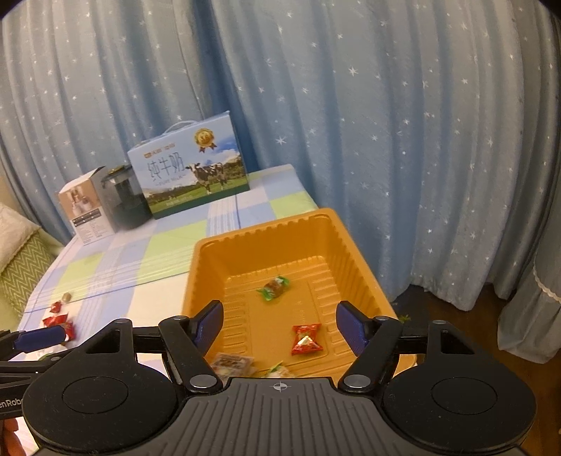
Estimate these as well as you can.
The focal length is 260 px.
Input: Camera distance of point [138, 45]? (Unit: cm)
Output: I'd say 62.2 cm.
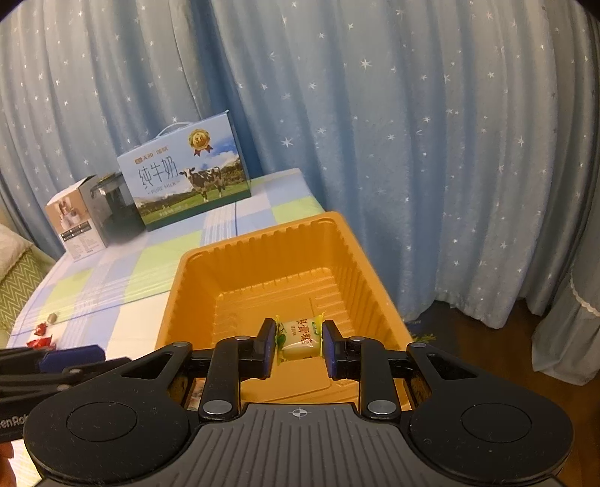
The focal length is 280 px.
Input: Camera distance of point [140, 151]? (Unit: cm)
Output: I'd say 52.0 cm.
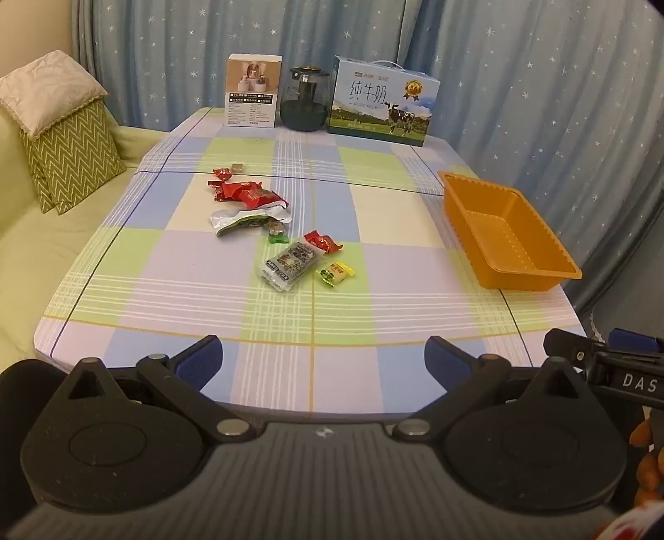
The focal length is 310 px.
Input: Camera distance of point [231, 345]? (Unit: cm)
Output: I'd say 30.6 cm.
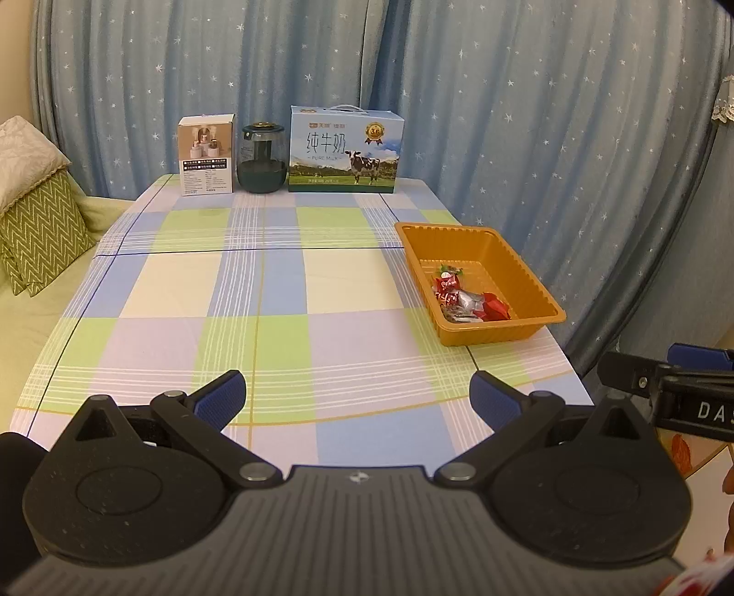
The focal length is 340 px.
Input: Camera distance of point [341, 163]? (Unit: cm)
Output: I'd say 80.3 cm.
